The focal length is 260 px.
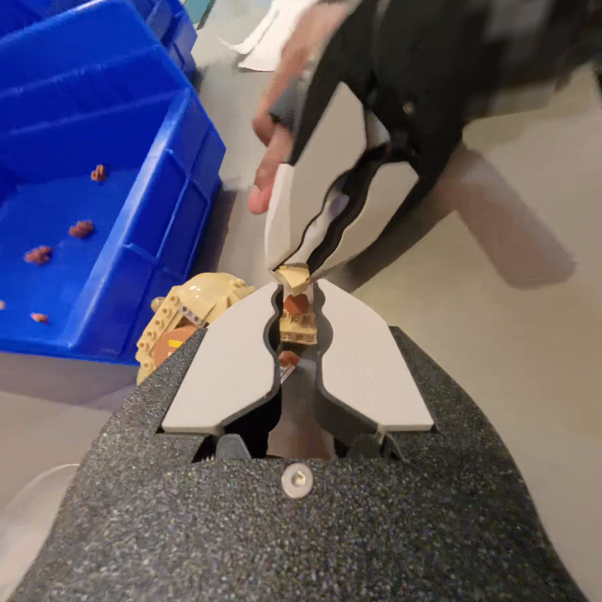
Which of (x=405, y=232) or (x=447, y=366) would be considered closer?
(x=447, y=366)

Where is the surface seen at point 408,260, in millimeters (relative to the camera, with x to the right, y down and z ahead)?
(76, -28, 183)

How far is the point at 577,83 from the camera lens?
20.2 centimetres

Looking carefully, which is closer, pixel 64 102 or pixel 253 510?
pixel 253 510

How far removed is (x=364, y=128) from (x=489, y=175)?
126 millimetres

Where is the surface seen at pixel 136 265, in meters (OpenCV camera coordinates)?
(-0.098, -0.021, 0.156)

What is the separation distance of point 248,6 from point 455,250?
2.507 ft

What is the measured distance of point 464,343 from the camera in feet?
0.51

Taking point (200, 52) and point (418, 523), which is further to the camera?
point (200, 52)

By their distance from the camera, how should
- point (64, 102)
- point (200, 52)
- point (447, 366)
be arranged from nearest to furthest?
point (447, 366) → point (64, 102) → point (200, 52)

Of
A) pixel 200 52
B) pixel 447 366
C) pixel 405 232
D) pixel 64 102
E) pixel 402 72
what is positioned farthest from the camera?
pixel 200 52

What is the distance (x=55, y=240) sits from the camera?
0.25 m

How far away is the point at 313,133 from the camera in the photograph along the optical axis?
0.390 feet

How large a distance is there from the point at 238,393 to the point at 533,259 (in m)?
0.19

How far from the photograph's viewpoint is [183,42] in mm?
325

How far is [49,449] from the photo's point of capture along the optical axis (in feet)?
0.63

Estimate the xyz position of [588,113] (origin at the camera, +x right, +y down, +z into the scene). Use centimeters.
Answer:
(20.9, -13.6, 19.0)

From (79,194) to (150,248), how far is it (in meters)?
0.19

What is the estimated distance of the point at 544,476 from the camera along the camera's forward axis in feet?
0.41

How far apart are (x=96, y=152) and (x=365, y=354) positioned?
32.5 cm

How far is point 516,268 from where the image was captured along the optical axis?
16.3 cm

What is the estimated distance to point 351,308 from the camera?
10.4cm

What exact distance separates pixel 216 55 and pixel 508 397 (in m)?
0.52
